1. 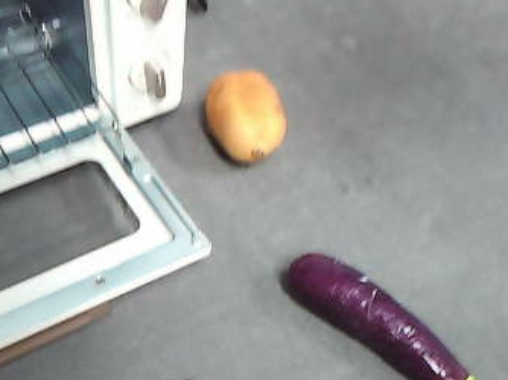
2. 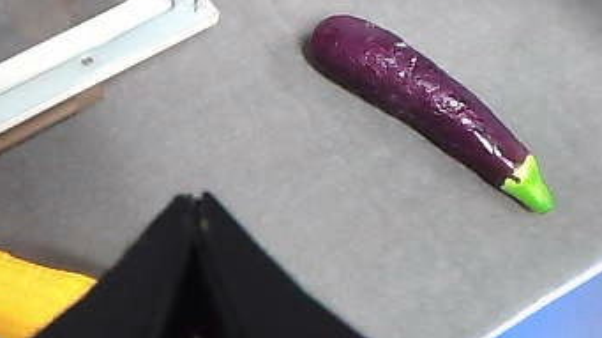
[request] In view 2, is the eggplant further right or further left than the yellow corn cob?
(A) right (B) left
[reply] A
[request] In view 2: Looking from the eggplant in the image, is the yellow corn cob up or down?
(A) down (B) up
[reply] A
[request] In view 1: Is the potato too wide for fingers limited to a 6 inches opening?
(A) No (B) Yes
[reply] A
